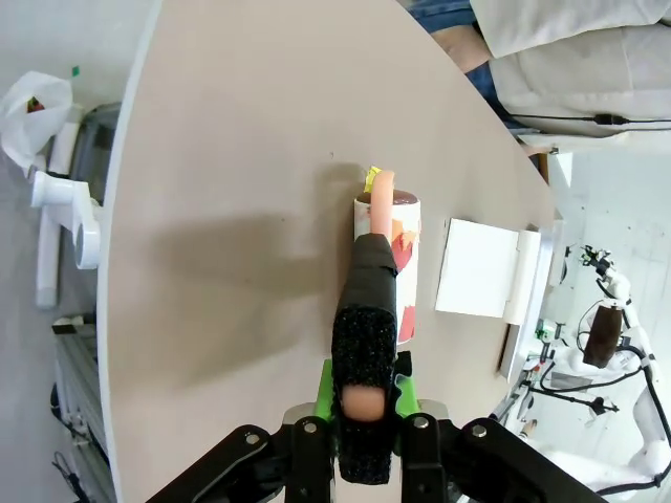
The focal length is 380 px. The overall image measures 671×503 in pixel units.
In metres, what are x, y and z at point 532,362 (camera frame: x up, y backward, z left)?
(-0.597, -1.910, -1.116)

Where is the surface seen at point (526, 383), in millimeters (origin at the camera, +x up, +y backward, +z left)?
(-804, -2128, -1220)

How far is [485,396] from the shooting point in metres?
0.72

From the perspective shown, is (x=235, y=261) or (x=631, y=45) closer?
(x=235, y=261)

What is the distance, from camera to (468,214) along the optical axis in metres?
0.44

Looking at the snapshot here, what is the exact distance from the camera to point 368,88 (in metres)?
0.25

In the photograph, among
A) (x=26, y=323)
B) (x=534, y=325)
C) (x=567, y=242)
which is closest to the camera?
(x=26, y=323)

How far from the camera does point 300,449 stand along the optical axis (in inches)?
3.73

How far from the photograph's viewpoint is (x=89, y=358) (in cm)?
62.5

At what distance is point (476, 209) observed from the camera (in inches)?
18.01

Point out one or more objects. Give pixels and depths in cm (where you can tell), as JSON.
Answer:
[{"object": "lint roller", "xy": [389, 262], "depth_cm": 15.6}, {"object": "small yellow scrap", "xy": [370, 178]}, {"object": "table", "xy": [230, 209], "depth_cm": 18.6}]

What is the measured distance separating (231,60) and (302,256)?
122mm

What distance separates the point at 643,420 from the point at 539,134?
3.003 ft

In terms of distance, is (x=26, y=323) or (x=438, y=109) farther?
(x=26, y=323)

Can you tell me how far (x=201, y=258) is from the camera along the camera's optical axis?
0.18 metres

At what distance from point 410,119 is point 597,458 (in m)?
4.03

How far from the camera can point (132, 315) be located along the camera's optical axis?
0.506ft

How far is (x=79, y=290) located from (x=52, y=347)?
17.0 centimetres
